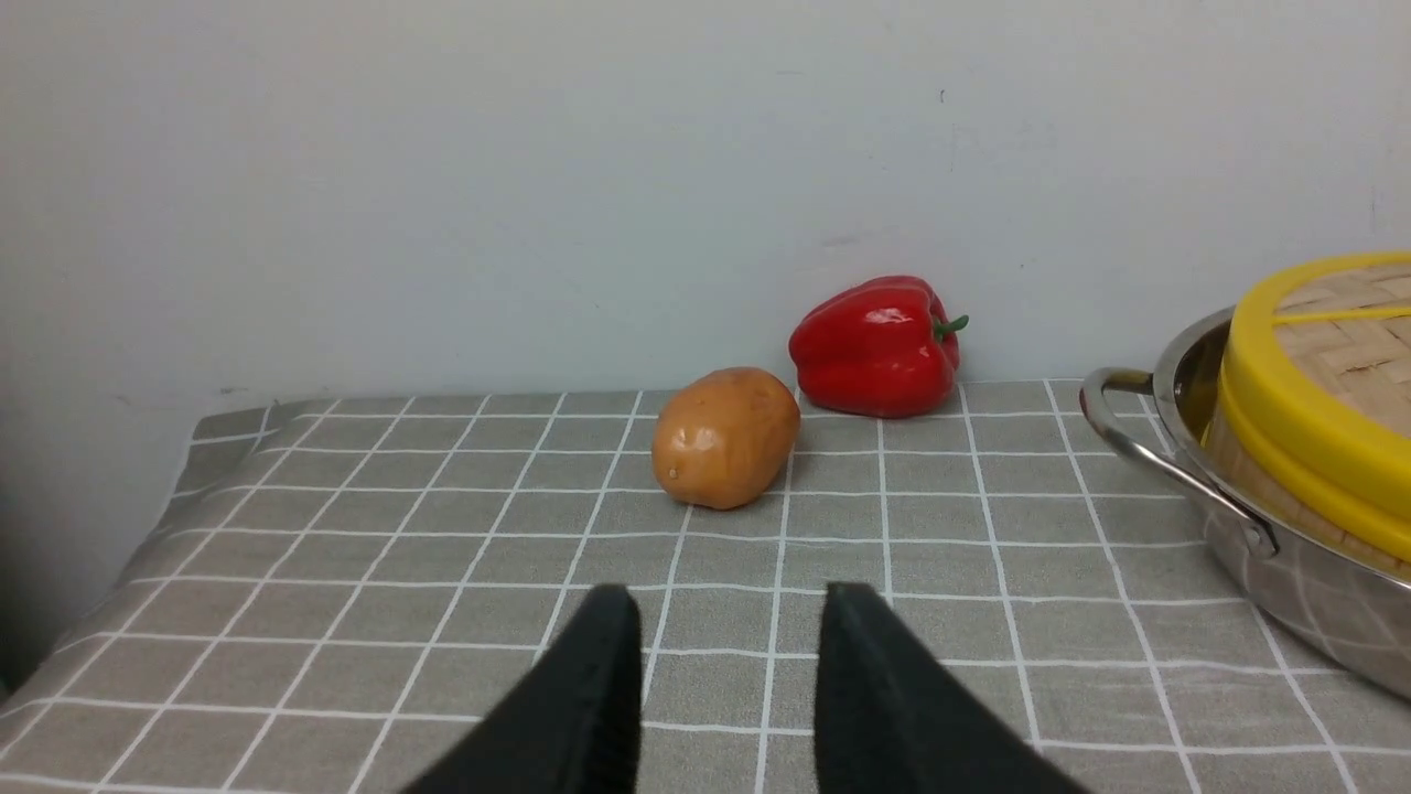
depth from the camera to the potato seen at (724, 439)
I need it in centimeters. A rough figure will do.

Approx. 46 cm.

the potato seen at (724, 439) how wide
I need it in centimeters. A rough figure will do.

Approx. 7 cm.

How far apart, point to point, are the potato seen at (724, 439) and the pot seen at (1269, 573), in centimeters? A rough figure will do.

Approx. 23 cm.

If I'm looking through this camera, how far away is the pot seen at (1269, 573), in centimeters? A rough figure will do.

Approx. 37 cm.

